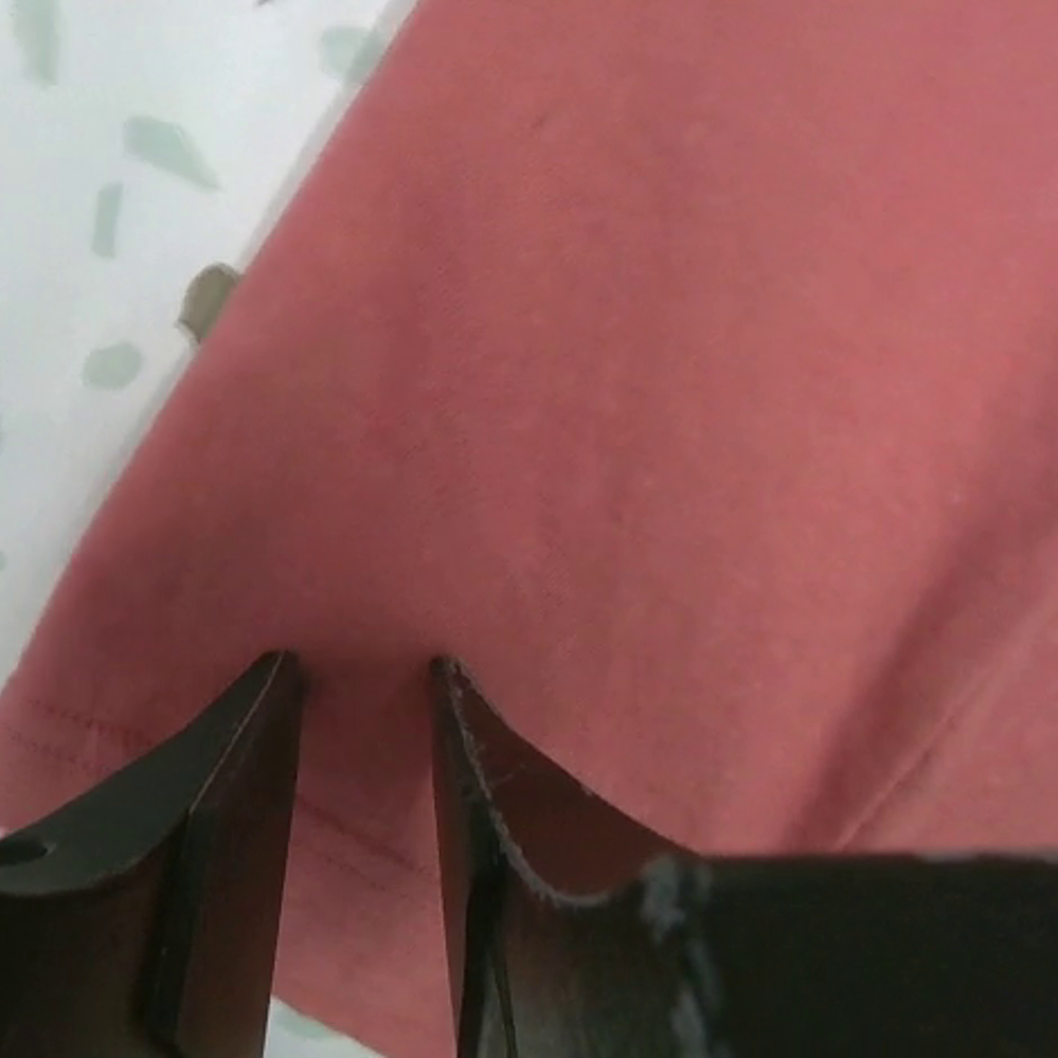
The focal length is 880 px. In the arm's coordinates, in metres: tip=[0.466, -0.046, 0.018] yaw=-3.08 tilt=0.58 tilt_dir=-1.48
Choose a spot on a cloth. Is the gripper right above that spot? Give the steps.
Cloth: at (658, 372)
Where the gripper would land: (362, 664)
Error right in the picture ≈ 0.048 m
Error up in the picture ≈ 0.050 m
Picture right, in the arm's axes = (cos(yaw), sin(yaw)) = (cos(-3.08), sin(-3.08)) = (-0.998, -0.062)
Picture up, in the arm's axes = (-sin(yaw), cos(yaw)) = (0.062, -0.998)
Move = error right * picture right + error up * picture up = 0.048 * (-0.998, -0.062) + 0.050 * (0.062, -0.998) = (-0.045, -0.053) m
Target = tip + move = (0.466, -0.046) + (-0.045, -0.053) = (0.421, -0.099) m
Length of the move = sqrt((-0.045)^2 + (-0.053)^2) = 0.070 m
Lined up (within 0.02 m)? 0.070 >= 0.02, so no
